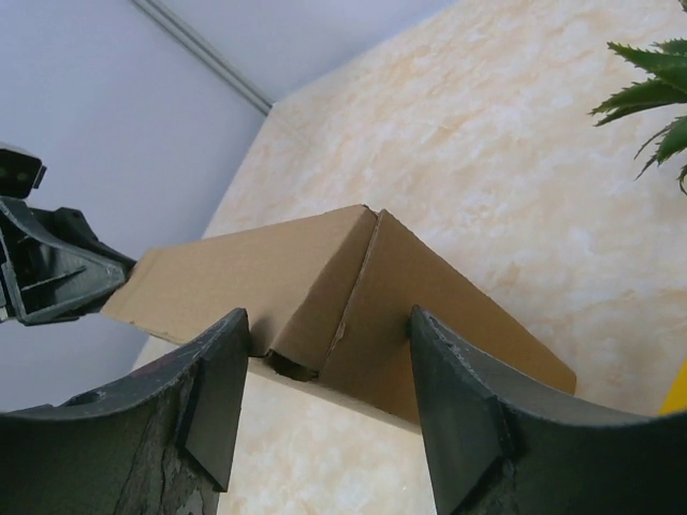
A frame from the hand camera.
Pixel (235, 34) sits 0.830 metres from the camera.
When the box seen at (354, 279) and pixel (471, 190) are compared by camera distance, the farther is pixel (471, 190).
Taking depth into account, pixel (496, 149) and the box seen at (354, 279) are 0.299 metres apart.
